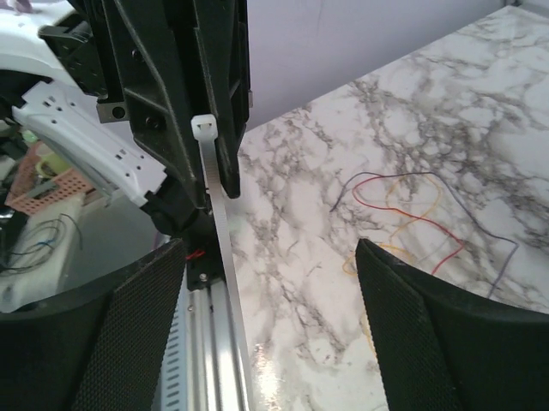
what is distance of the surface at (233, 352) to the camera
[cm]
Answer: 44.3 cm
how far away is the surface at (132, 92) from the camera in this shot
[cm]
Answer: 14.9 cm
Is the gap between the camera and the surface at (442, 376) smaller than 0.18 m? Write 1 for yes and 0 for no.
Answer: 1
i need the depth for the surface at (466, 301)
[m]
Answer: 0.081 m
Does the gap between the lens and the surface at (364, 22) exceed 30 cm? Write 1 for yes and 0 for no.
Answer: 1
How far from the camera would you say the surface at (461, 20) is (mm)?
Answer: 734 mm
